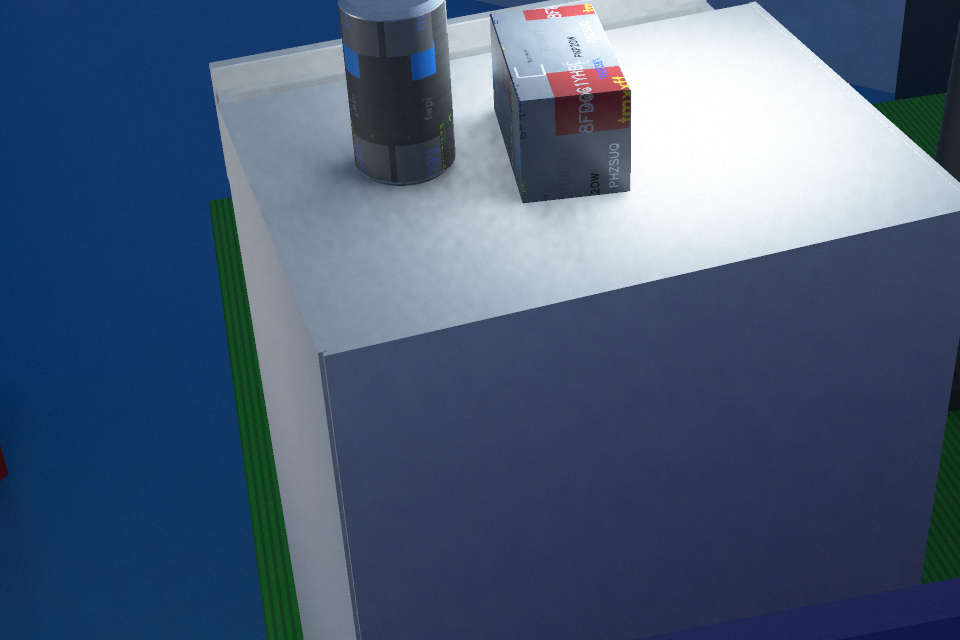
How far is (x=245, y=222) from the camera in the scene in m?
1.122

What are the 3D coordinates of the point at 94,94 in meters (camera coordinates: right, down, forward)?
(-0.907, -0.531, 3.772)

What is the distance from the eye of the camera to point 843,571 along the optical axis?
1133 mm

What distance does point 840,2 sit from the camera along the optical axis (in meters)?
3.542

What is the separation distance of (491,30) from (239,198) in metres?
0.215

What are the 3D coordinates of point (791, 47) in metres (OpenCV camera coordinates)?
(0.226, -0.198, 1.162)

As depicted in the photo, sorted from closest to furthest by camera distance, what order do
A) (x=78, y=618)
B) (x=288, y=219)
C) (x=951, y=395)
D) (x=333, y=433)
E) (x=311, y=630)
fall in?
(x=333, y=433) → (x=288, y=219) → (x=311, y=630) → (x=951, y=395) → (x=78, y=618)

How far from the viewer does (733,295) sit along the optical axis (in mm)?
957

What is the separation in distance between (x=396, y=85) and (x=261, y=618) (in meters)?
1.539

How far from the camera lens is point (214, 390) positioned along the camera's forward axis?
283.2 cm

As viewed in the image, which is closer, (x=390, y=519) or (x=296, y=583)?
(x=390, y=519)

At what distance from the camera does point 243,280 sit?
6.351 feet

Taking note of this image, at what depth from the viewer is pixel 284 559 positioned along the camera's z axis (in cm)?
154.4

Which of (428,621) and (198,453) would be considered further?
(198,453)

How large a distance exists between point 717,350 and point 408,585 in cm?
24.2

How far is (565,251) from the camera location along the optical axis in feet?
3.151

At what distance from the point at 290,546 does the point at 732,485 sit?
1.521 ft
